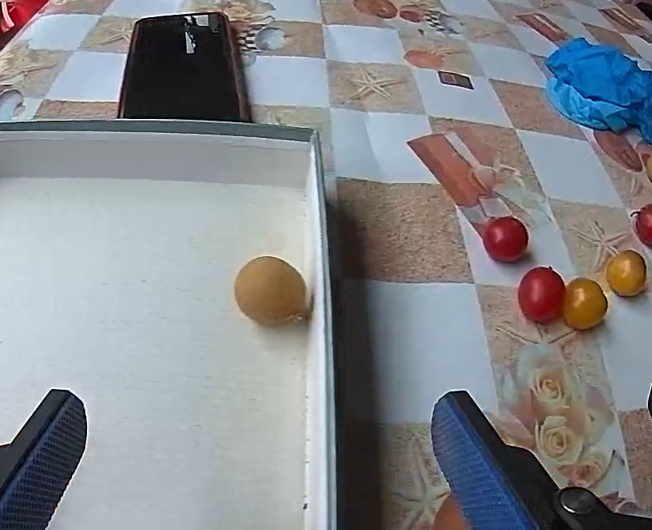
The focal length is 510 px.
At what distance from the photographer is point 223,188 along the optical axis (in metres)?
0.25

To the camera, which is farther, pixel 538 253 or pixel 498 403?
pixel 538 253

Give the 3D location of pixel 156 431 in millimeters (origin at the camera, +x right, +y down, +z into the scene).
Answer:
(-59, 59, 164)

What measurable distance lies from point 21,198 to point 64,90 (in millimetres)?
109

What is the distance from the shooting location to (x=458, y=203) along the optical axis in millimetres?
264

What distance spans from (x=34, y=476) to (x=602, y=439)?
20.9cm

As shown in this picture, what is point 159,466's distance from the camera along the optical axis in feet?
0.51

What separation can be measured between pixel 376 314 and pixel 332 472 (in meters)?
0.09

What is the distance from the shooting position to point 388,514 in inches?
6.38

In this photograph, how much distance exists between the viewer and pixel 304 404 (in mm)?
180

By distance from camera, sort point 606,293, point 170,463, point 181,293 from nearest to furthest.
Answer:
1. point 170,463
2. point 181,293
3. point 606,293

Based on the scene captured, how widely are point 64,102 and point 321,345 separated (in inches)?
9.56

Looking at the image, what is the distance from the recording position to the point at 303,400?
18.1 centimetres

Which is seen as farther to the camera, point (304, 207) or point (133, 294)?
point (304, 207)

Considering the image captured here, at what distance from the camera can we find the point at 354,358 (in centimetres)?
20.0

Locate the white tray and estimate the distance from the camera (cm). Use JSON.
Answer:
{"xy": [121, 152], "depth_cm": 23.1}

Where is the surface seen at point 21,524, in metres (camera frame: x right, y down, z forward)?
(-0.051, 0.046, 0.068)

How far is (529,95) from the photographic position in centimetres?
35.5
